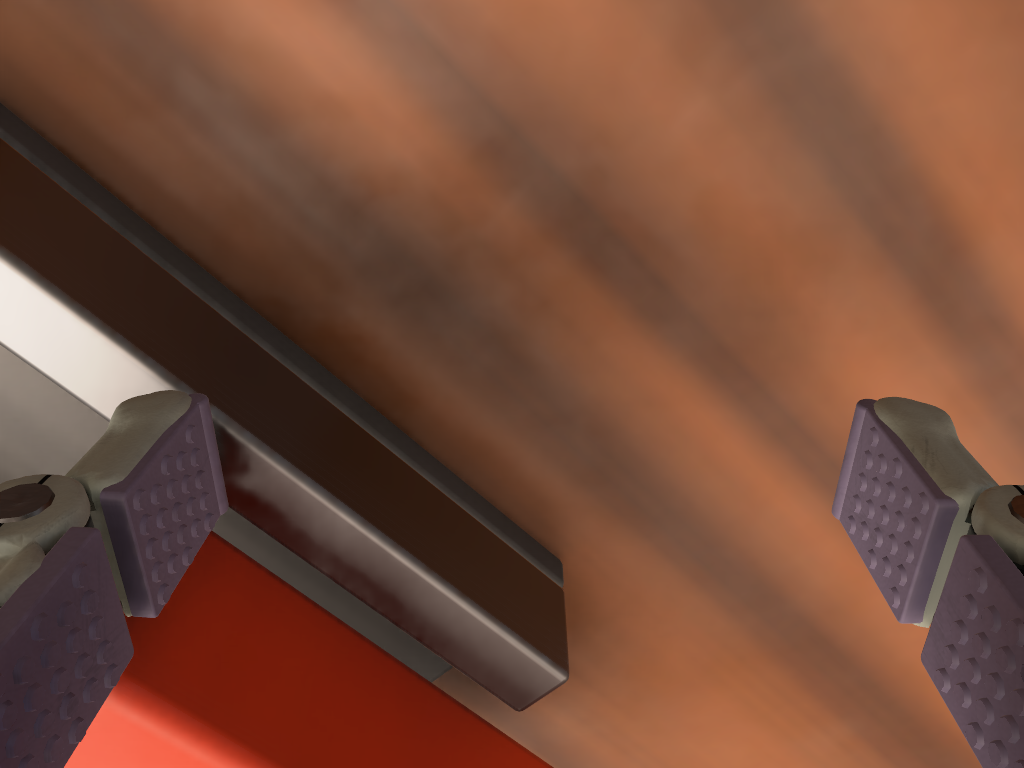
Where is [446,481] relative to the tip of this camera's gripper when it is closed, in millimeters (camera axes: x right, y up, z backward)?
(-17, -11, -49)

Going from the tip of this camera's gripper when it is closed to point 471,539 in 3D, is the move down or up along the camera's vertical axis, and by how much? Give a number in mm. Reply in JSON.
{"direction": "down", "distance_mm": 22}

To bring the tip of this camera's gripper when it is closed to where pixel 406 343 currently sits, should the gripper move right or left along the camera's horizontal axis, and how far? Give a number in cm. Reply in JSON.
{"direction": "left", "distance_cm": 2.5}

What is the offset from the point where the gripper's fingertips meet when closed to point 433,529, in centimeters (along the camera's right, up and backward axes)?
(-1.8, -1.9, -3.2)

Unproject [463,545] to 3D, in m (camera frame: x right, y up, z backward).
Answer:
(-0.010, -0.034, -0.177)

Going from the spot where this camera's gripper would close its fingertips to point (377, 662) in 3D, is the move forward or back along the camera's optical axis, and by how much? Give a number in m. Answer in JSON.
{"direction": "forward", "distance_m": 0.021}

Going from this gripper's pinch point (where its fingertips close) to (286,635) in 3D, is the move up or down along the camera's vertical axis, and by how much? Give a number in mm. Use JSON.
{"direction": "down", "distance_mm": 33}

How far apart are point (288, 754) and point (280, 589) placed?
1.22 inches

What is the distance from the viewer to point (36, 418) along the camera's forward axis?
17.8cm

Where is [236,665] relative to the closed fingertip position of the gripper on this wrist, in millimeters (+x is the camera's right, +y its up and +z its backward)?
(-47, -34, 4)

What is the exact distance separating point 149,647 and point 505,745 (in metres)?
0.08

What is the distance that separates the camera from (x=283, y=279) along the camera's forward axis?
173mm

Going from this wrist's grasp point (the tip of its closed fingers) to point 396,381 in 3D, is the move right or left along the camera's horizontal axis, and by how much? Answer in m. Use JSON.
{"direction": "left", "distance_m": 0.027}

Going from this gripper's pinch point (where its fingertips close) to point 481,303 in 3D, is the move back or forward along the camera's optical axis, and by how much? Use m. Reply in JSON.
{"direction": "forward", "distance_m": 0.035}

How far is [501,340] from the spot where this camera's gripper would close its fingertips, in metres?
0.04

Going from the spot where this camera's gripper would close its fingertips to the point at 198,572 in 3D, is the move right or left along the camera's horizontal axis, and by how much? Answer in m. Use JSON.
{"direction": "left", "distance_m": 0.055}

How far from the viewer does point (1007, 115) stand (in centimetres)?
15.6

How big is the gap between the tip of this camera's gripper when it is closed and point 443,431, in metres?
0.05

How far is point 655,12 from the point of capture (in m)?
0.15

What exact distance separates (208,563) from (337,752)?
3.9 cm
